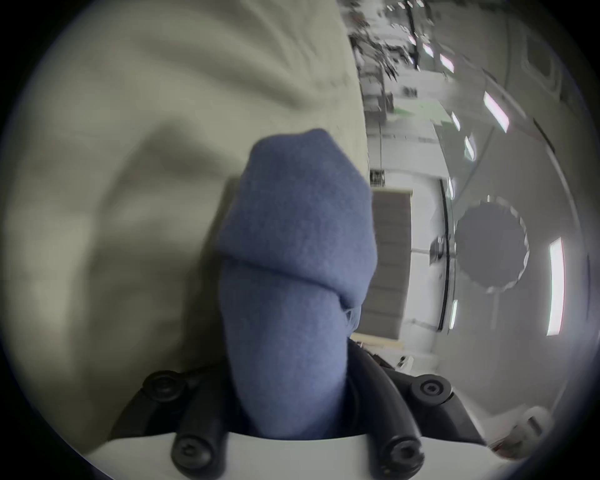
Query: How far are the surface at (401, 272) and the surface at (388, 240) from each other?
[A] 6.6 inches
[B] 9.7 inches
[C] 3.1 inches
[D] 4.5 inches
Result: [B]
Query: From the surface at (381, 227), how far is the surface at (399, 256)?
[A] 14.4 inches
[B] 10.1 inches
Result: [B]
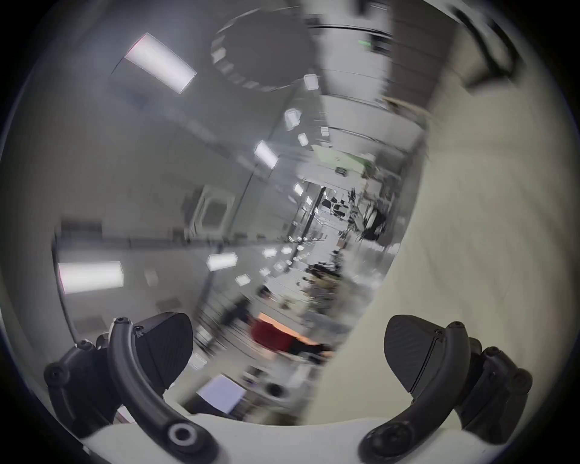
Query: How far are the surface at (375, 108) and the surface at (240, 336) from each other?
[A] 354.8 inches
[B] 569.5 inches
[C] 1467.3 inches
[D] 914.1 inches
Result: [A]
Query: From the surface at (179, 175), how far is the surface at (245, 103)?
[A] 29.1 inches
[B] 138.4 inches
[C] 13.3 inches
[D] 63.4 inches
Result: [B]
